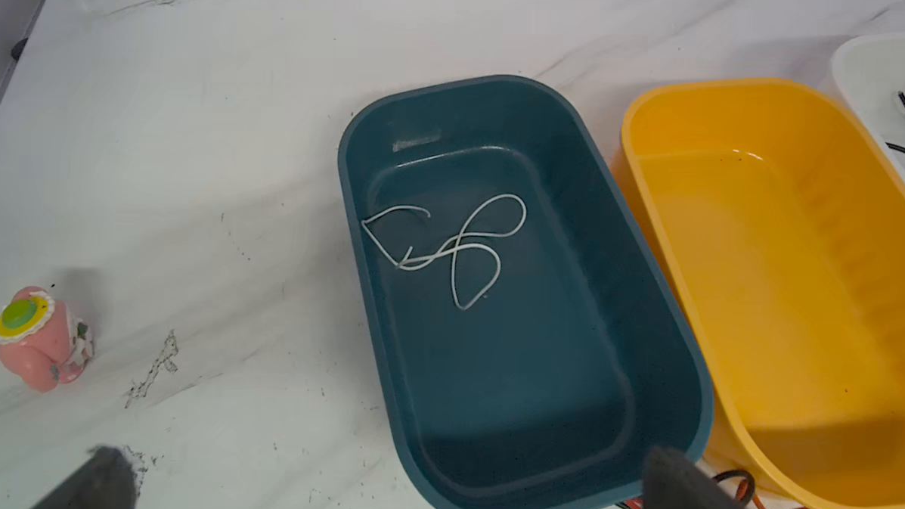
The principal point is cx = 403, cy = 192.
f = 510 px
To reach the pink toy, what x, y, z offset in m should be added to the fingertip position? Axes are the camera's: x right, y down, z forward.
-0.192, 0.029, 0.190
